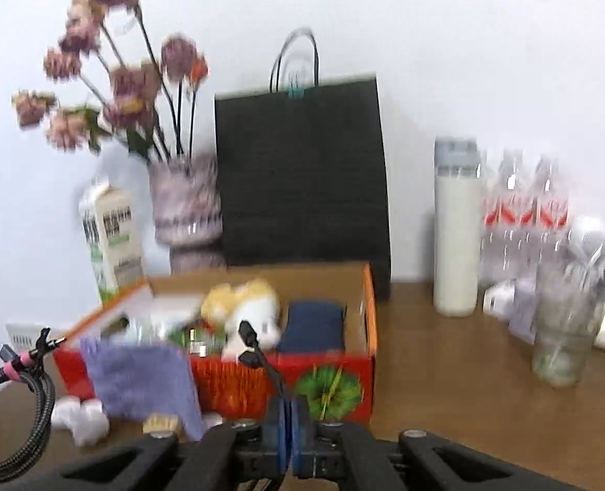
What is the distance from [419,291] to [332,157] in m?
0.24

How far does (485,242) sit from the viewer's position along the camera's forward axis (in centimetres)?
56.5

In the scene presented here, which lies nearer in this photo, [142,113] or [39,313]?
[142,113]

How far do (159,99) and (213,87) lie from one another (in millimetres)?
117

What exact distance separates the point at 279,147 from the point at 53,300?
2.652 feet

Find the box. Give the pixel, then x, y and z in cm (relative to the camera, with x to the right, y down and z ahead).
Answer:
(332,371), at (2.4, 9.6, 28.6)

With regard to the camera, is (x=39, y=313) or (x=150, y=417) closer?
(x=150, y=417)

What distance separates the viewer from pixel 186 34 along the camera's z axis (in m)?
0.62

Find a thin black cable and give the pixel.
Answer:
[265,360]

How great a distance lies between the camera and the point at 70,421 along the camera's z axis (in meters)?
0.28

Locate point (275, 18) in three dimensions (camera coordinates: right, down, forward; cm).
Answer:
(-4.1, -39.7, 58.3)

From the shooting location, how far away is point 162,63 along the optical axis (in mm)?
482

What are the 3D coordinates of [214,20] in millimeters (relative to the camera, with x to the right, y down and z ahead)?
(-150, -416, 604)

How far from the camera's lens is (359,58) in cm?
57.6

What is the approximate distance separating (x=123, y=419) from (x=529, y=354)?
0.44 meters

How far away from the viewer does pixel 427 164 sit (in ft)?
1.96

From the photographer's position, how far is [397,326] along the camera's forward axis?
473 mm

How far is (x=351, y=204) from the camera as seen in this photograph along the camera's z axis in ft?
1.75

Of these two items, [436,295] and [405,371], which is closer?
[405,371]
